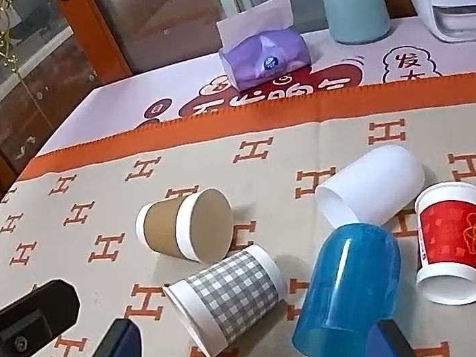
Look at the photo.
Tell me if the grey checked cup located at <228, 301> would slide into a 4 centimetres opening without touching the sides. Answer: No.
Please, the length of the white cup located at <370, 185>? In cm, please. Round it. Answer: 11
the white cup located at <370, 185>, width
In cm, please. Round it. Answer: 6
nearer the camera? the red paper cup located at <453, 241> or the brown paper cup located at <184, 223> Answer: red paper cup
whats closer to the camera the blue plastic cup located at <348, 295> or the white cup located at <370, 185> Answer: blue plastic cup
